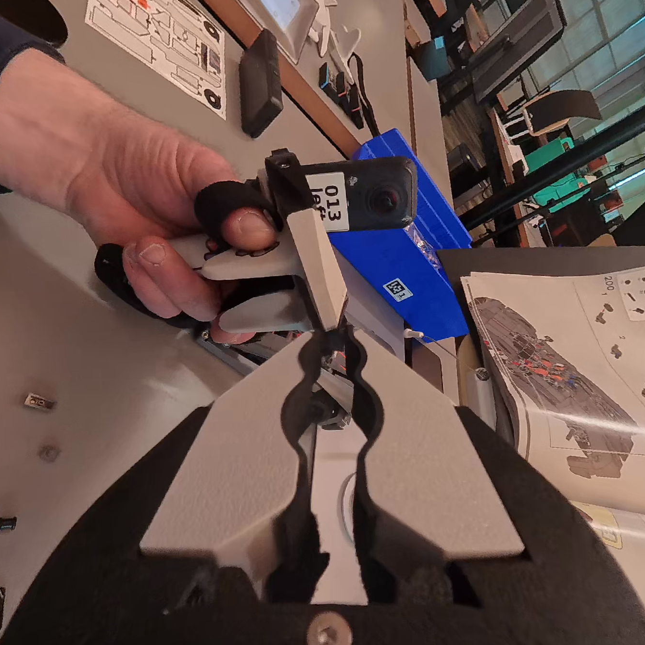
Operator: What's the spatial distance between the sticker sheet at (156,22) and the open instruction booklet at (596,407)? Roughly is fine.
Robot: About 23 inches, straight-line.
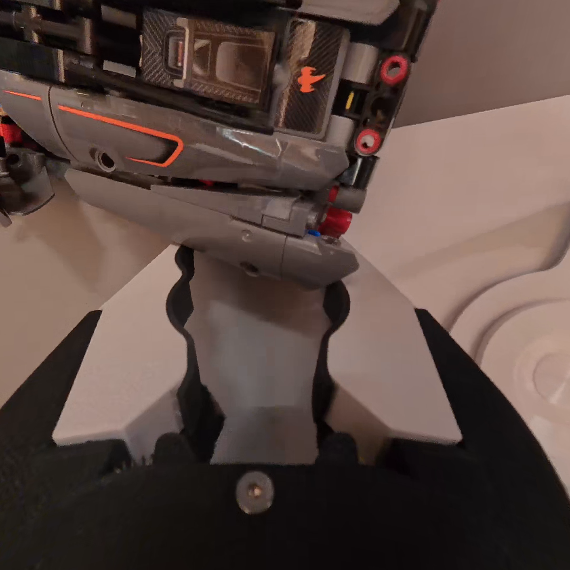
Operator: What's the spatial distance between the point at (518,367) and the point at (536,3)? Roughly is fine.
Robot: About 6 inches, straight-line.
